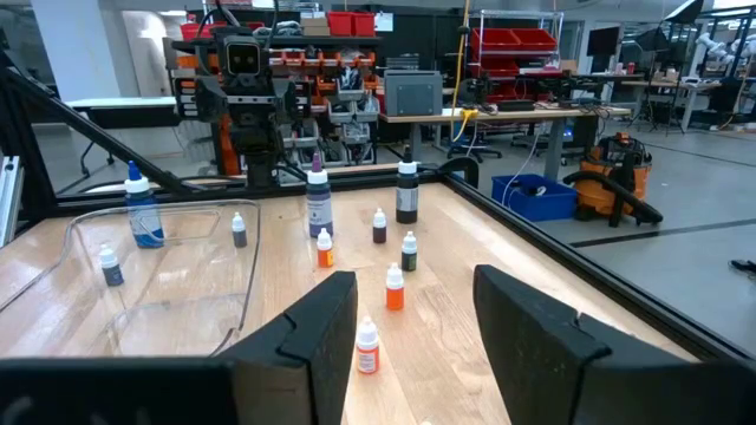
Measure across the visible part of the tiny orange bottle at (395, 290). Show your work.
Physical size ≈ 4.9 cm
Opposite edges: (395, 262), (395, 309)
Size in pixels = 309 - 262 = 47 px
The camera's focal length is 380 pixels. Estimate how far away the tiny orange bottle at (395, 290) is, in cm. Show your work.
Distance from the camera = focal length · physical size / size in pixels = 380 · 4.9 / 47 = 39.6 cm
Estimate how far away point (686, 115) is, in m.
4.718
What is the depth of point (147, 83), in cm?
391.8
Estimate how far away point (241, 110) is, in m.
0.548
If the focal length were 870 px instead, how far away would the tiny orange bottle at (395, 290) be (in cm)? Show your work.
Distance from the camera = focal length · physical size / size in pixels = 870 · 4.9 / 47 = 90.7 cm
